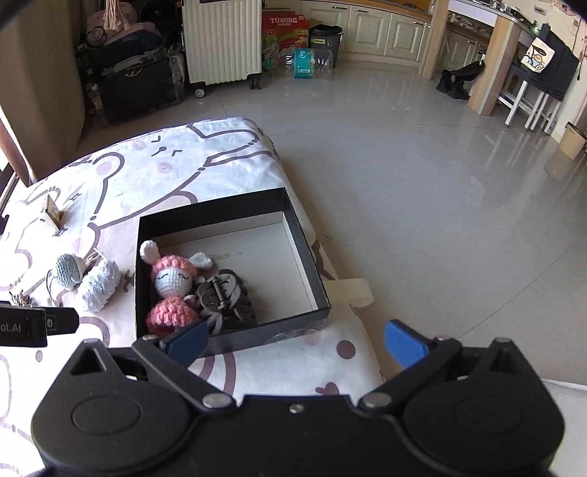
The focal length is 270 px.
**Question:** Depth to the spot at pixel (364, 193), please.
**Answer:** 0.711 m

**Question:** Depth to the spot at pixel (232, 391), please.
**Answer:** 0.268 m

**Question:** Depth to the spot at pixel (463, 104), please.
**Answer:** 1.309 m

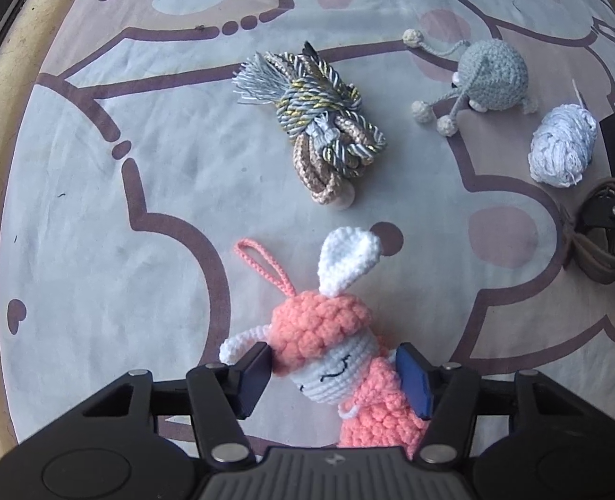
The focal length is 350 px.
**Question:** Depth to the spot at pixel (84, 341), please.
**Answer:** 0.191 m

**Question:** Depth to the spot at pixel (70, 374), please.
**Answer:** 0.188 m

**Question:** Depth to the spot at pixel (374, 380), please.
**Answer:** 0.147 m

